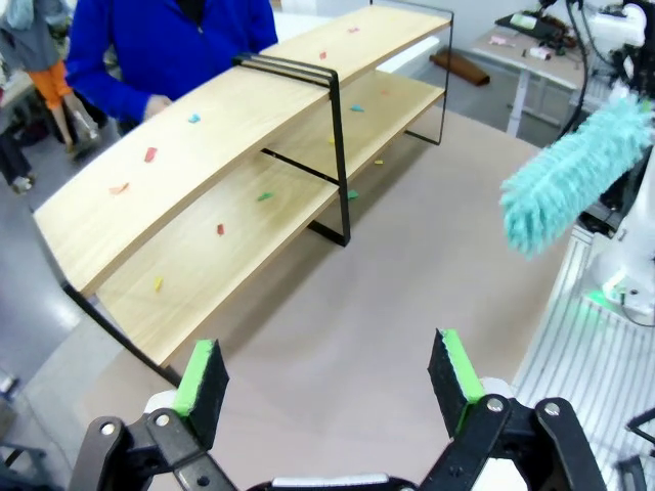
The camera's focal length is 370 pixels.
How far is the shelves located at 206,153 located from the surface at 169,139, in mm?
77 mm
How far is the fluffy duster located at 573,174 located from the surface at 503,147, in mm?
584 mm
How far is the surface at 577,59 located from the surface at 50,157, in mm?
4043 mm
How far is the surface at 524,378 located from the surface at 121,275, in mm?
789 mm
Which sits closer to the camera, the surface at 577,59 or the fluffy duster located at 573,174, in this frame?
The fluffy duster located at 573,174
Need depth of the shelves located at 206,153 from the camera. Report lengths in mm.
406 mm
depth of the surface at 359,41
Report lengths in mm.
572 mm
